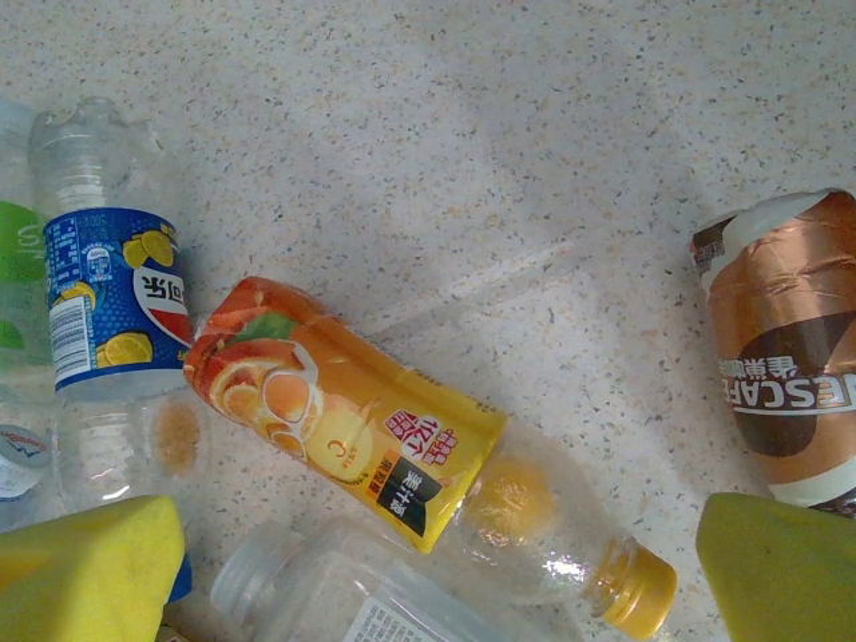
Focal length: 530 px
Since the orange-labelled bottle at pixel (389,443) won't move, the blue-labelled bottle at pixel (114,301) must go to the right in the image to meet it.
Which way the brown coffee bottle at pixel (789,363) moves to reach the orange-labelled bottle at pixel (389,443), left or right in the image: left.
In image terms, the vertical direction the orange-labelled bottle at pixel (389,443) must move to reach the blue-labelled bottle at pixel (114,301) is up.
